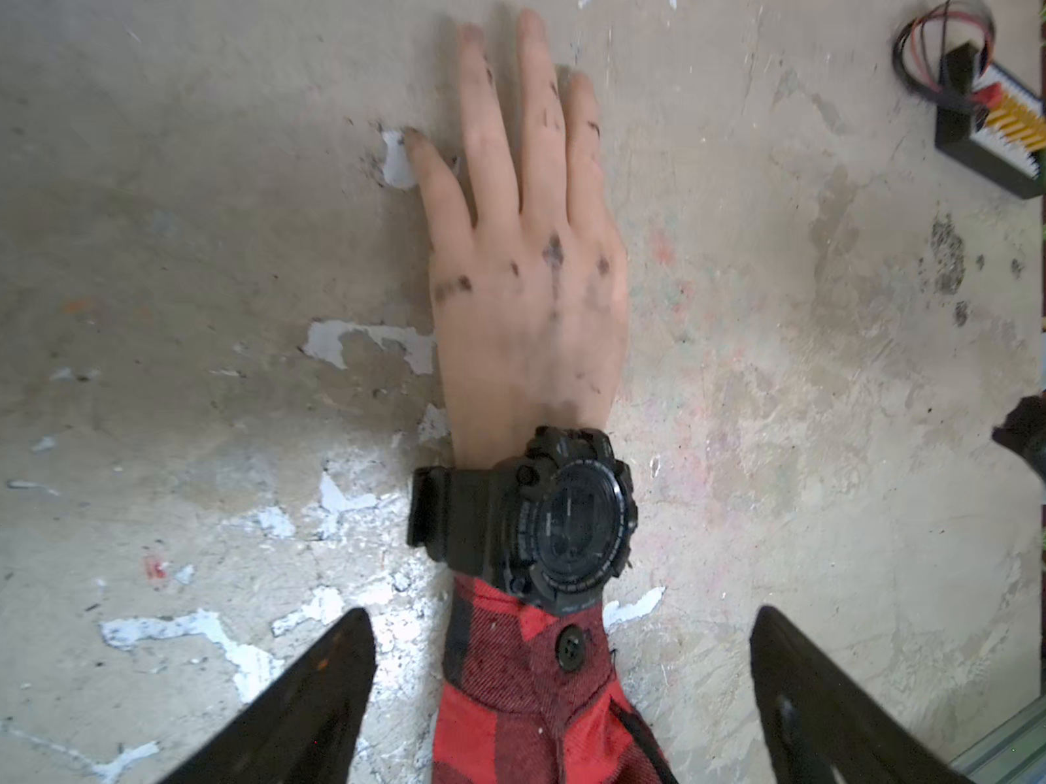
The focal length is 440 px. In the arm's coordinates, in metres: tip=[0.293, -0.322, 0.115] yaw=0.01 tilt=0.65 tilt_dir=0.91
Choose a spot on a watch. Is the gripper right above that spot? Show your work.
Watch: pixel (557, 524)
Spot straight below the gripper: (515, 574)
Offset right in the picture ≈ 0.014 m
Offset up in the picture ≈ 0.012 m
Picture right, in the arm's axes = (cos(yaw), sin(yaw)) = (cos(0.01), sin(0.01)) = (1.000, 0.010)
Picture up, in the arm's axes = (-sin(yaw), cos(yaw)) = (-0.010, 1.000)
Move = offset right × picture right + offset up × picture up = 0.014 × (1.000, 0.010) + 0.012 × (-0.010, 1.000) = (0.014, 0.012) m
New position = tip + move = (0.293, -0.322) + (0.014, 0.012) = (0.307, -0.310) m
Length of the move = √(0.014² + 0.012²) = 0.018 m
Lined up (within 0.02 m)? 0.018 < 0.02, so yes
